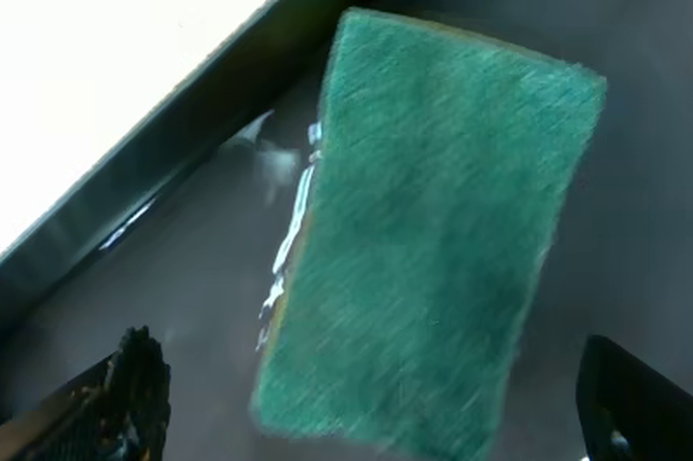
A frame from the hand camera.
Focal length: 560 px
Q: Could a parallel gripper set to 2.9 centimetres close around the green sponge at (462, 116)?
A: no
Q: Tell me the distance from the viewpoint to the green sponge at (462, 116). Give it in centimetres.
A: 11.0 centimetres
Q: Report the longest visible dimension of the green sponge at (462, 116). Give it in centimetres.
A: 9.0 centimetres
